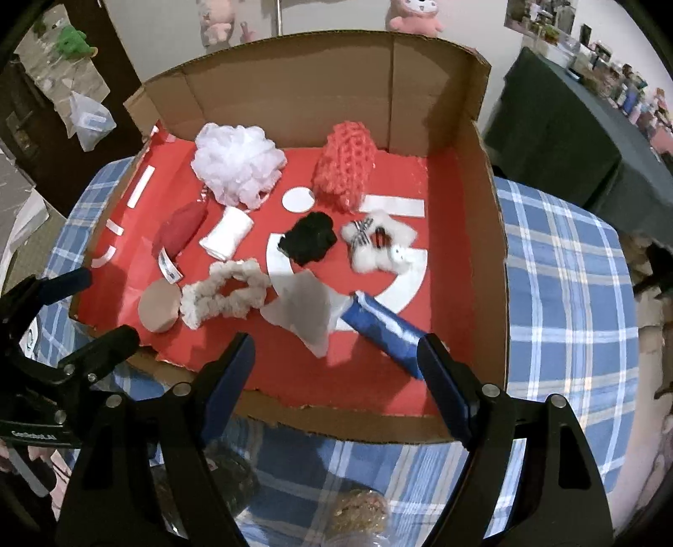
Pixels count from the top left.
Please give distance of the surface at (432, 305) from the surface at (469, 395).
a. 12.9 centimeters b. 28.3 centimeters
a. 12.9 centimeters
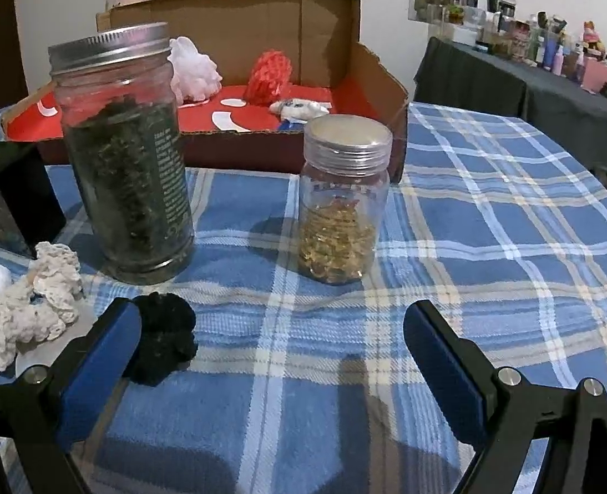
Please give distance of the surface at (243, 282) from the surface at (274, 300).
2.1 centimeters
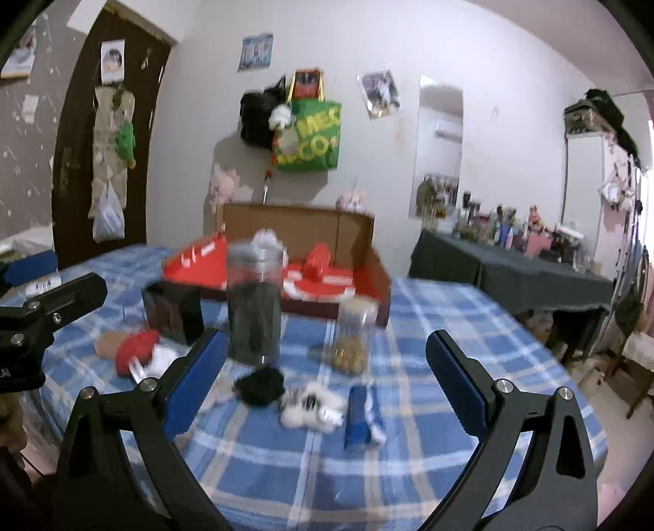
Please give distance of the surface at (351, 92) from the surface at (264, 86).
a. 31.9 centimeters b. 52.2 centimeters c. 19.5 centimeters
b. 52.2 centimeters
